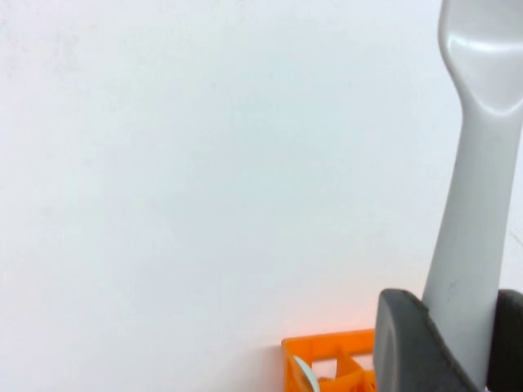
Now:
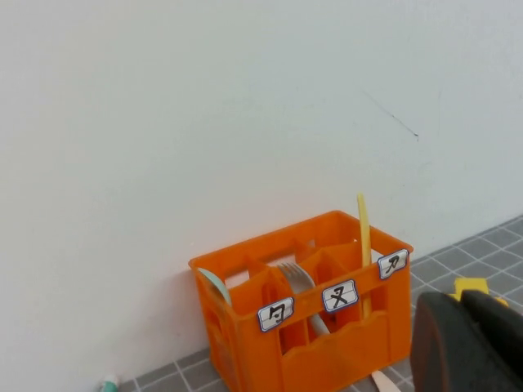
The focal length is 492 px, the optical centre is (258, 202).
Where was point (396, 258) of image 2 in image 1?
out of view
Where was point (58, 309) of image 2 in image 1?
[154, 356]
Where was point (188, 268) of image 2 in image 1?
[279, 344]
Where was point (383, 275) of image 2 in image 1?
out of view
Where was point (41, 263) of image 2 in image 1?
[150, 310]
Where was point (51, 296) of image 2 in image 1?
[151, 342]
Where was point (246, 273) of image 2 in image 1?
[334, 361]
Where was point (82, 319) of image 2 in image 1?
[171, 370]
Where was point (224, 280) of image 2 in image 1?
[311, 364]
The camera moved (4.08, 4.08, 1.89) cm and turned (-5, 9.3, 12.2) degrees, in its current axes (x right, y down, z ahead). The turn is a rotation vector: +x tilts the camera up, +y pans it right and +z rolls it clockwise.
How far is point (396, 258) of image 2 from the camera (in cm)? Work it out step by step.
Match in image 1: out of view, so can't triangulate
Depth ≈ 50.4 cm
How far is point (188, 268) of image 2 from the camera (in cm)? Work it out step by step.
Match in image 1: (279, 344)
Lens distortion: small
With the camera's turn undone = (279, 344) rotated by (5, -9.3, -12.2) degrees = (224, 300)
Parallax in x = 224 - 188 = 36 px
Pixels from centre = 224 - 258 = -34 px
Depth = (focal length * move right - pixels from centre * move ahead) / parallax = (492 * 4.08 - (-34) * 1.89) / 36 = (2007.36 - (-64.26)) / 36 = 2071.62 / 36 = 57.5 cm
